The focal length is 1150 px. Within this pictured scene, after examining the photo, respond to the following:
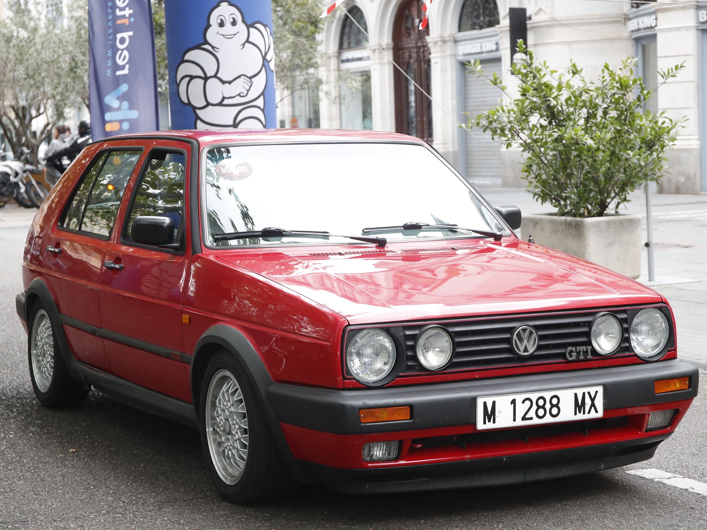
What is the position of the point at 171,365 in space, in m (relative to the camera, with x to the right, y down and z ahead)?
(-0.78, 0.43, 4.97)

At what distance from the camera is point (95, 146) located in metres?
6.45

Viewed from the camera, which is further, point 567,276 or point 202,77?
point 202,77

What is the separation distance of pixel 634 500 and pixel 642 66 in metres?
22.8

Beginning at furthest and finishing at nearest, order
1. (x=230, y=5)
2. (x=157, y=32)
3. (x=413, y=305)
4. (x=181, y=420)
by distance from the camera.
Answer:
(x=157, y=32), (x=230, y=5), (x=181, y=420), (x=413, y=305)

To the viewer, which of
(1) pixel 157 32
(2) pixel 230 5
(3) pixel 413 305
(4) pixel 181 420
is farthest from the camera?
(1) pixel 157 32

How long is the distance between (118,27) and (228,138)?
7469mm

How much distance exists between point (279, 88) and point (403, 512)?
105ft

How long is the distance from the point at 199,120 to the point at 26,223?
12.8 m

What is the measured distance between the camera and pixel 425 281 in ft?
14.4

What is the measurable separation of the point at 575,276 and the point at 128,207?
2.23 metres

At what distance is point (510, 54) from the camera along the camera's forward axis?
2729cm

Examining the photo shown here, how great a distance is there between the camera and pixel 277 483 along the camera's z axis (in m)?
4.41

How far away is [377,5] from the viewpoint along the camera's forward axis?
111 ft

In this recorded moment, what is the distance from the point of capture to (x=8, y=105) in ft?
122

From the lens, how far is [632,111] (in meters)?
10.4

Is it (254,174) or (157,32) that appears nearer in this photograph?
(254,174)

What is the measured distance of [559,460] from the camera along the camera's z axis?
14.1ft

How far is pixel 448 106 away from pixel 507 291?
90.8 ft

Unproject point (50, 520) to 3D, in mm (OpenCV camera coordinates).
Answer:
(-1160, 980, 4448)

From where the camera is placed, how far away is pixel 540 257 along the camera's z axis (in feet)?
16.2

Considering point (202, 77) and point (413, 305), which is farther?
point (202, 77)

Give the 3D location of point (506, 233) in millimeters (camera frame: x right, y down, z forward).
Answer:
(719, -146, 5398)
